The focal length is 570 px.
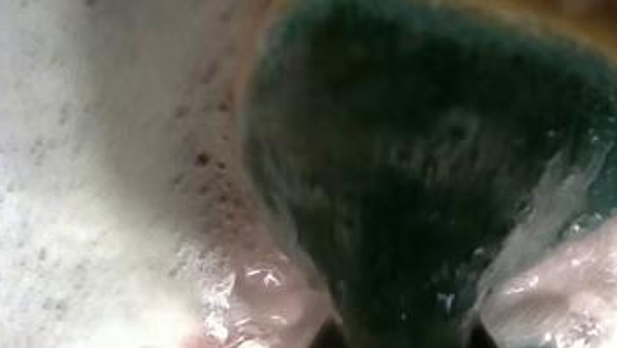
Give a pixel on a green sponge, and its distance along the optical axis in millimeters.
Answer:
(434, 154), 69 millimeters

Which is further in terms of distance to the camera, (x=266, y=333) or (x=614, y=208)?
(x=266, y=333)

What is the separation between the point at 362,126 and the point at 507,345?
5.2 cm

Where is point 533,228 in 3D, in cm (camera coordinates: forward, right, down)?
(7.4, 3.0, 0.7)

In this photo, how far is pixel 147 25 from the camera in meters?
0.08

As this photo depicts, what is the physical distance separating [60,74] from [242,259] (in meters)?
0.04

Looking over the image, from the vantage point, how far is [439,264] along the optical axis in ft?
0.24

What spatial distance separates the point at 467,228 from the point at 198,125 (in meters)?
0.04

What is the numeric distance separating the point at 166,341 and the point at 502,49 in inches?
2.86

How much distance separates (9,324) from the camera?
10.3 centimetres

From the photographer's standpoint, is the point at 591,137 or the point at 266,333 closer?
the point at 591,137

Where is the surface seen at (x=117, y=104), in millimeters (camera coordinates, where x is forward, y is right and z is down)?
(82, -25, -10)

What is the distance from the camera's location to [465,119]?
6.8 cm

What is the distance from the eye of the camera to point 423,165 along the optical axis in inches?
2.73

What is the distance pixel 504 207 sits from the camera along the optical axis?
0.07 metres

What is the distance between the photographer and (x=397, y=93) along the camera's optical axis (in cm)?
6.8

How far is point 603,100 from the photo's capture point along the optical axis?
6.8cm
